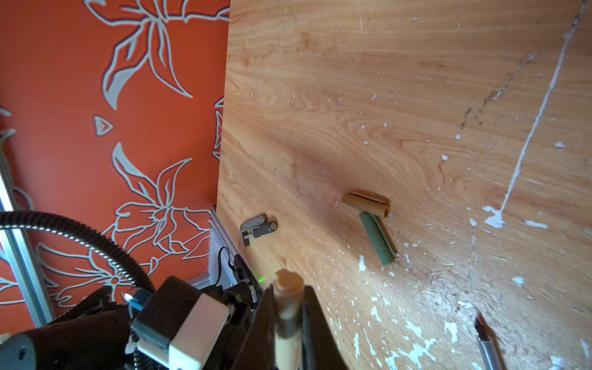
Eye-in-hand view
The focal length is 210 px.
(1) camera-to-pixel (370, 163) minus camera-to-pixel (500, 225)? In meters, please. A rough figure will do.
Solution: around 0.08 meters
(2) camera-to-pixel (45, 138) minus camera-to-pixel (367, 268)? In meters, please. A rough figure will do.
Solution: around 0.16 meters
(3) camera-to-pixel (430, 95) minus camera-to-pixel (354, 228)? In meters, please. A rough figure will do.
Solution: around -0.08 meters
